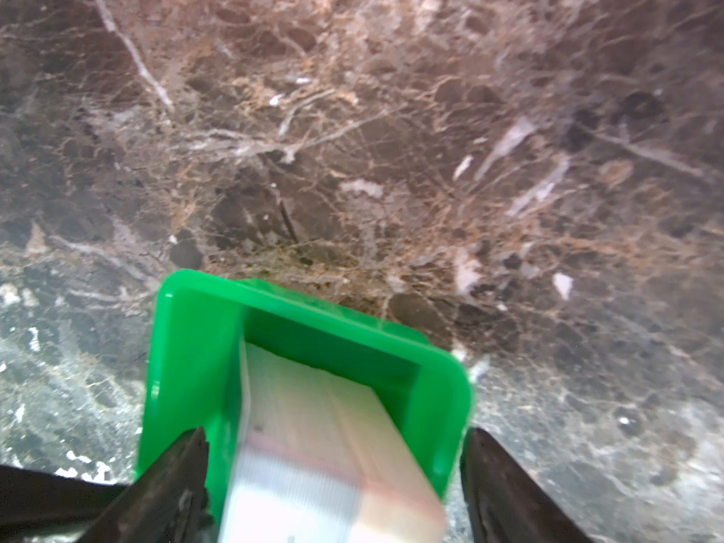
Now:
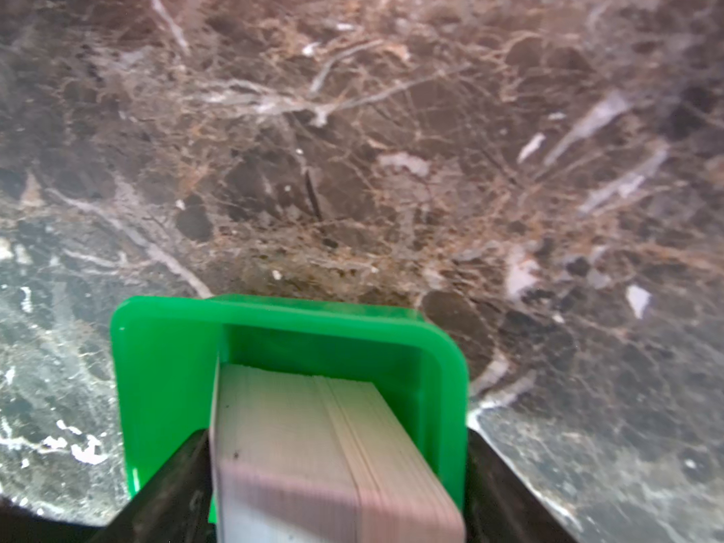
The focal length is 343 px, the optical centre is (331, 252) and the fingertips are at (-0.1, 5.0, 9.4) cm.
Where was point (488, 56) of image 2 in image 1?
[421, 97]
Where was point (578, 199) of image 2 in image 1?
[505, 206]
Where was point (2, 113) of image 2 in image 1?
[7, 172]
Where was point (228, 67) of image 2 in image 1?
[208, 119]
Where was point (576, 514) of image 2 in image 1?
[538, 478]
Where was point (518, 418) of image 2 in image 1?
[480, 397]
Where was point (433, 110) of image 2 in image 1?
[381, 143]
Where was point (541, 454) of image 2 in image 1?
[502, 427]
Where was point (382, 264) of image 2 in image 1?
[352, 275]
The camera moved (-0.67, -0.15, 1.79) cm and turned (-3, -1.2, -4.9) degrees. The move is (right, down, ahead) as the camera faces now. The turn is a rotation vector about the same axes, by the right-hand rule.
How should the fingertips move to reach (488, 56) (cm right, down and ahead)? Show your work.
Match in image 1: (421, 97)
Lens distortion: small
Corrected for the turn = (421, 97) rotated by (3, 1.2, 4.9) degrees = (445, 83)
Parallax in x = 445 - 488 = -43 px
Pixels from centre = 445 - 331 = 114 px
Depth = (focal length · move right - pixels from centre · move ahead) / parallax = (343 · (-0.67) - 114 · 1.79) / (-43) = (-229.81 - 204.06) / (-43) = -433.87 / (-43) = 10.1 cm
Right of the camera ≈ 4.6 cm
Down from the camera ≈ -5.4 cm
Offset = (right, down, depth) - fingertips = (4.6, -5.4, 10.1) - (-0.1, 5.0, 9.4) = (4.7, -10.4, 0.7) cm
Between the fingers? no
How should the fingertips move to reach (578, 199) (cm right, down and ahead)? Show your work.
Match in image 1: (505, 206)
Lens distortion: small
Corrected for the turn = (505, 206) rotated by (3, 1.2, 4.9) degrees = (520, 203)
Parallax in x = 520 - 578 = -58 px
Pixels from centre = 520 - 331 = 189 px
Depth = (focal length · move right - pixels from centre · move ahead) / parallax = (343 · (-0.67) - 189 · 1.79) / (-58) = (-229.81 - 338.31) / (-58) = -568.12 / (-58) = 9.8 cm
Right of the camera = (x - centre x) · depth / focal length = (578 - 331) · 9.8 / 343 = 7.1 cm
Down from the camera = (y - centre y) · depth / focal length = (199 - 252) · 9.8 / 343 = -1.5 cm
Offset = (right, down, depth) - fingertips = (7.1, -1.5, 9.8) - (-0.1, 5.0, 9.4) = (7.2, -6.5, 0.4) cm
Between the fingers? no
